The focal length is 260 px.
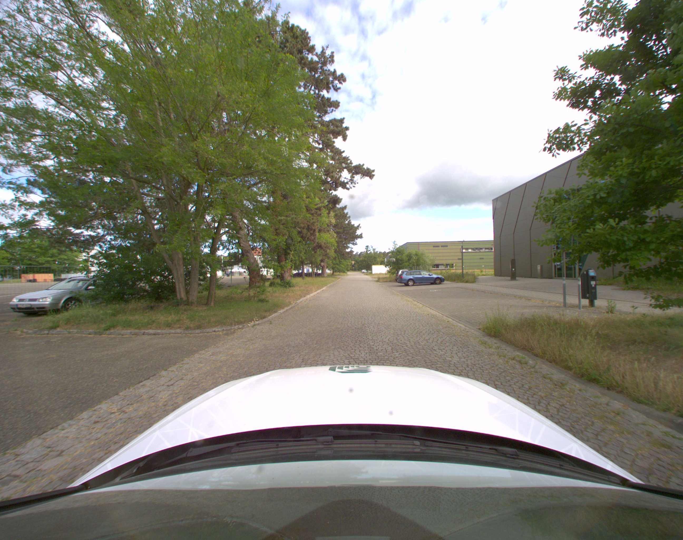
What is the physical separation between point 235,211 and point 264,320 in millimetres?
3487

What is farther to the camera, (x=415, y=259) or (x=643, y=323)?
(x=415, y=259)

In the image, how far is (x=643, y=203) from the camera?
5.05m

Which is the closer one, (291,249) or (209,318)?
(209,318)

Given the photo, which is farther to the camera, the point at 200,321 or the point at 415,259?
the point at 415,259

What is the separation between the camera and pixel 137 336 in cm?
660

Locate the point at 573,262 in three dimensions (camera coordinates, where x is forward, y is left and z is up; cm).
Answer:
(564, -502, 13)

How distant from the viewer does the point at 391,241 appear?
3660 cm

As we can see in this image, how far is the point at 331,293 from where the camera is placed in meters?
18.2

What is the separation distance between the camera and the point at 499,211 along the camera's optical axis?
31.7 m

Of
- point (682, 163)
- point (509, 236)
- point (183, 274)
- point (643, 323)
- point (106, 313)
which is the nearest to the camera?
point (682, 163)

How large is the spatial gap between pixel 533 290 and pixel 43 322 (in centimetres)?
2193

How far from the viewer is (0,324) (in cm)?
848

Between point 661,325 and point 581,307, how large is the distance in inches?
141

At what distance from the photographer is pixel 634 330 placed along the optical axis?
517cm

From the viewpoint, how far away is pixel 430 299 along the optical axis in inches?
532

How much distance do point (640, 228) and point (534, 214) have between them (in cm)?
212

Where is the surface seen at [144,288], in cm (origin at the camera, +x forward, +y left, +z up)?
(957, 756, -74)

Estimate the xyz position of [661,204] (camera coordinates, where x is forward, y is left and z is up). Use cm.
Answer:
(505, -623, 124)

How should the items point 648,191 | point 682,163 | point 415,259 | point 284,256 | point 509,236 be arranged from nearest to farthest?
point 682,163 < point 648,191 < point 284,256 < point 509,236 < point 415,259

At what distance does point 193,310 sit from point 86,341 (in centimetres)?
310

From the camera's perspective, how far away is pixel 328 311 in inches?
384

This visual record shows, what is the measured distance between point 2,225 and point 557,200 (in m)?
14.4
